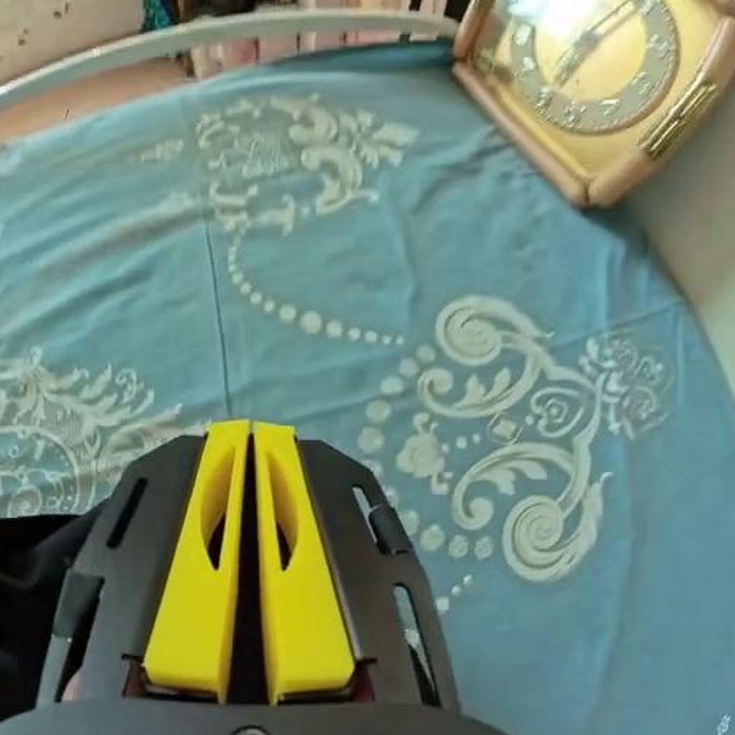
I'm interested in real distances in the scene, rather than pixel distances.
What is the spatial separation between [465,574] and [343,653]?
0.654 feet

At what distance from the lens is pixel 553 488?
0.867 feet

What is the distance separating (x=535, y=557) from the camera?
0.24m

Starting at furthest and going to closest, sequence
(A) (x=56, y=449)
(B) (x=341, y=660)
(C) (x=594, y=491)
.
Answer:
(C) (x=594, y=491), (A) (x=56, y=449), (B) (x=341, y=660)

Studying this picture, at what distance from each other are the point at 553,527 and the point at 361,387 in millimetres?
161

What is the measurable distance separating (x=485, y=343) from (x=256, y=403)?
0.17m

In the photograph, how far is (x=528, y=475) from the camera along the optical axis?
0.870 ft

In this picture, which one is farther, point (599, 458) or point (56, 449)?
point (599, 458)

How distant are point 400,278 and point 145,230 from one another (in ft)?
0.72

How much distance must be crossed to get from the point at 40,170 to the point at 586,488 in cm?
61.1

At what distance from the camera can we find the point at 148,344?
0.26 meters

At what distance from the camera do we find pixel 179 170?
1.155 ft

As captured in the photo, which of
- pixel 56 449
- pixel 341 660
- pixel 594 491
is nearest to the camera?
pixel 341 660

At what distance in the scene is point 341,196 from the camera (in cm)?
35.8

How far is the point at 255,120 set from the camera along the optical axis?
0.40m

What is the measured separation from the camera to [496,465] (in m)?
0.26

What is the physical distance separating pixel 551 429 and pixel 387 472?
12.9 cm

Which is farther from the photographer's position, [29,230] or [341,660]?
[29,230]

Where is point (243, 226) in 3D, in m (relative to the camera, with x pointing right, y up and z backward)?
(-0.098, 0.122, -0.325)

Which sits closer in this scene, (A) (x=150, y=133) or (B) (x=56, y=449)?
(B) (x=56, y=449)

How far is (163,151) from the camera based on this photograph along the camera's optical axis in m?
0.36

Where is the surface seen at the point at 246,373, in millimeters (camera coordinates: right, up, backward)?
(-80, -3, -263)

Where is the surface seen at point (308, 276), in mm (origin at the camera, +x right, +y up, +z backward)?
(-43, 70, -309)
